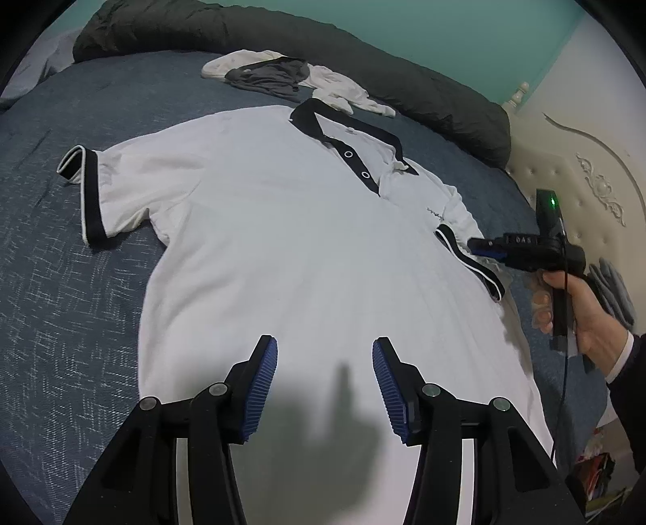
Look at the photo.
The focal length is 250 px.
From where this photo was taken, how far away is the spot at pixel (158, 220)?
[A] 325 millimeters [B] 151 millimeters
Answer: [B] 151 millimeters
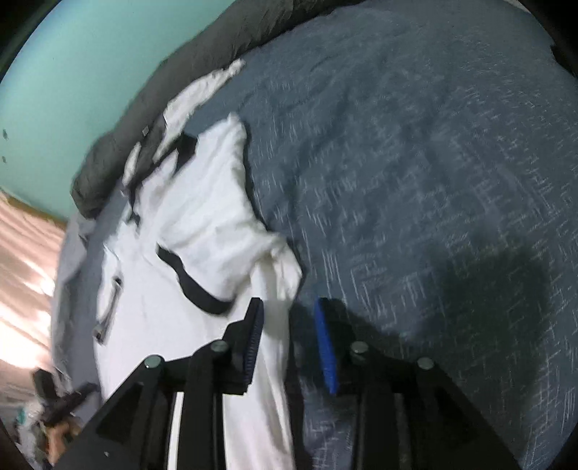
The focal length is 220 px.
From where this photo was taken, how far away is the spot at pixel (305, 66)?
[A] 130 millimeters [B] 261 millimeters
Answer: [B] 261 millimeters
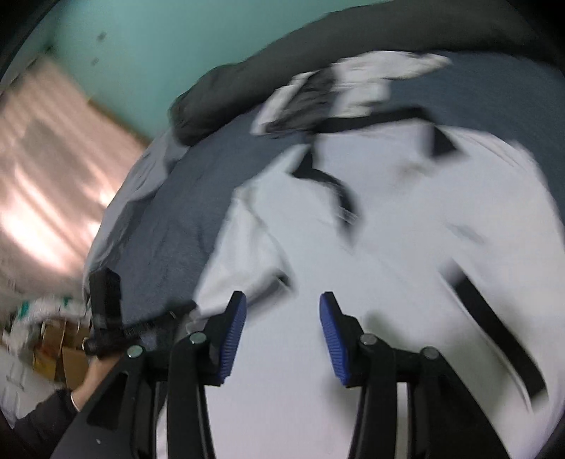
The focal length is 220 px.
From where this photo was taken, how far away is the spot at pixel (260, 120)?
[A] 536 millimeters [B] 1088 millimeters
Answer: [A] 536 millimeters
